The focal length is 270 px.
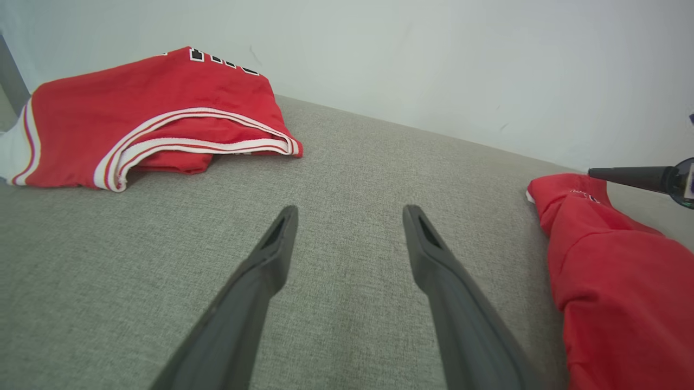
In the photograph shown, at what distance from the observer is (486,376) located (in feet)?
0.169

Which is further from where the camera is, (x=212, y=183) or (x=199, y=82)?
(x=199, y=82)

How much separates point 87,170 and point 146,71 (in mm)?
105

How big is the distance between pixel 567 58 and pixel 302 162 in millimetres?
557

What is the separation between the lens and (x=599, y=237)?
171 millimetres

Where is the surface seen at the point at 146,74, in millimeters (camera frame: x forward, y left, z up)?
(241, 182, 104)

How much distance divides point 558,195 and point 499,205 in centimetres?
5.4

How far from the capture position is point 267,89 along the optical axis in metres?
0.324

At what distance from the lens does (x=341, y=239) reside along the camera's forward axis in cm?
19.8

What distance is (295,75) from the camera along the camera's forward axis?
1.849 feet

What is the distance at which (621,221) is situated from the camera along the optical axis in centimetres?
20.5

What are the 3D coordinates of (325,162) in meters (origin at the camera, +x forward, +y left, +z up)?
(0.270, 0.019, 0.025)

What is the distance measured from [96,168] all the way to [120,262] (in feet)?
0.284

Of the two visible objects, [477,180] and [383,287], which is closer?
[383,287]

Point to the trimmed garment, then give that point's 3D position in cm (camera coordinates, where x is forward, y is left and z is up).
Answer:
[146,114], at (23.4, 17.6, 6.4)

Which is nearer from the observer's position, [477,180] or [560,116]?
[477,180]

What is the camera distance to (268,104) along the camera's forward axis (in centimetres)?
30.3

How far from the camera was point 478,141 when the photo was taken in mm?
588
